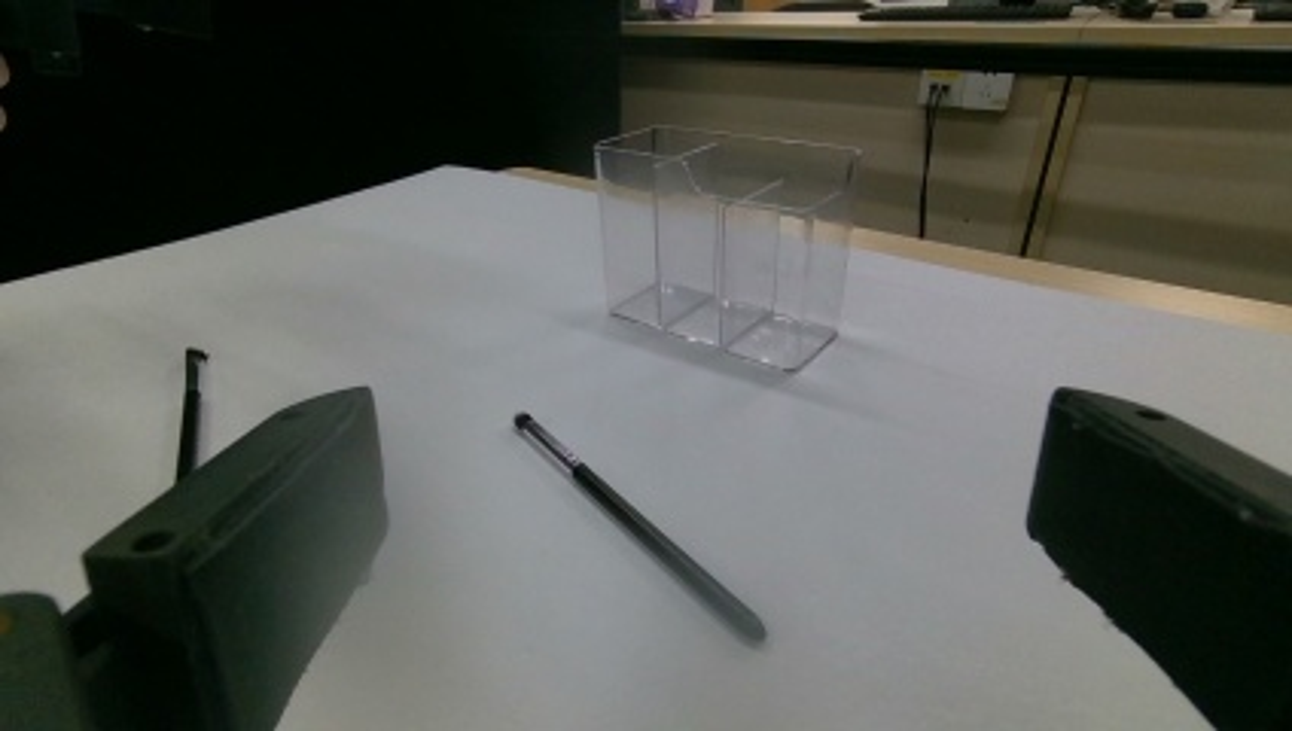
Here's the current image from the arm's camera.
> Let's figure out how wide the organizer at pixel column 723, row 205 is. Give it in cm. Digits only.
13.3
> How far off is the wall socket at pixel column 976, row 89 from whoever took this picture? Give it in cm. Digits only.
130.7
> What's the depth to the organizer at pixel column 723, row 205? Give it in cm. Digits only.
31.3
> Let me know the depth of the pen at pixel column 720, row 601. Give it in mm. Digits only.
209
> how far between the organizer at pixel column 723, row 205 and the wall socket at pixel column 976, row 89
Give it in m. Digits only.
1.263
